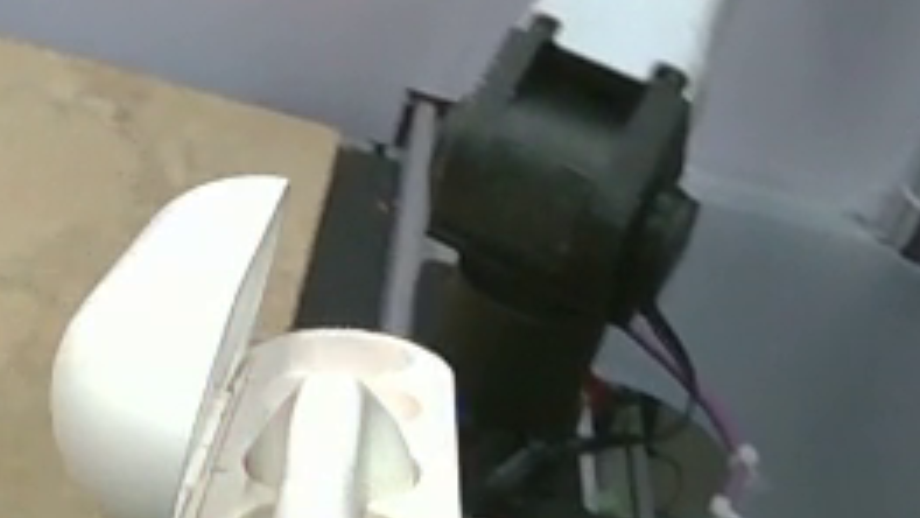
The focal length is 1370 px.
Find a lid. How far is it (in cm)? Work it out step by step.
Location: (152, 348)
Edges: (76, 318), (231, 372)
Size in the image = √((231 - 76)² + (372 - 318)²) = 164 px
Physical size ≈ 1.4 cm
Depth = focal length × physical size / size in the image = 1370 × 1.4 / 164 = 11.7 cm
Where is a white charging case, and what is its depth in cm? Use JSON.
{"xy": [285, 470], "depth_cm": 11.9}
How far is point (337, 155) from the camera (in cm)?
71.4
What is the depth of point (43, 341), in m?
0.517
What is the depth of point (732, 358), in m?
0.626
